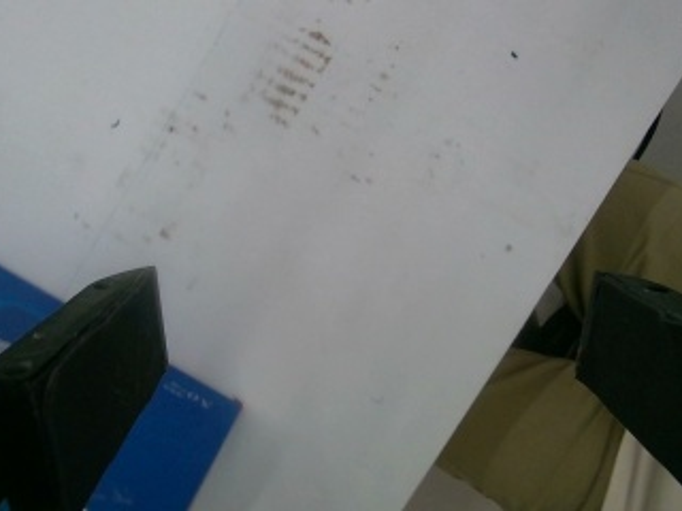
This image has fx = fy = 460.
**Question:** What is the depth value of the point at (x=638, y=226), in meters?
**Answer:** 0.458 m.

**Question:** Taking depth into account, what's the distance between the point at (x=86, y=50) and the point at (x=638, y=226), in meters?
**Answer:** 0.506 m.

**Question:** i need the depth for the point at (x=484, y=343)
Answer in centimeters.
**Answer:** 34.3 cm.

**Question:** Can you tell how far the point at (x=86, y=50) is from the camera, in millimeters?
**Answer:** 326 mm.

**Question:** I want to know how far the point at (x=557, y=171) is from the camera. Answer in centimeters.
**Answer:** 34.0 cm.

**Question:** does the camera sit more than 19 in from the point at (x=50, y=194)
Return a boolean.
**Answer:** False

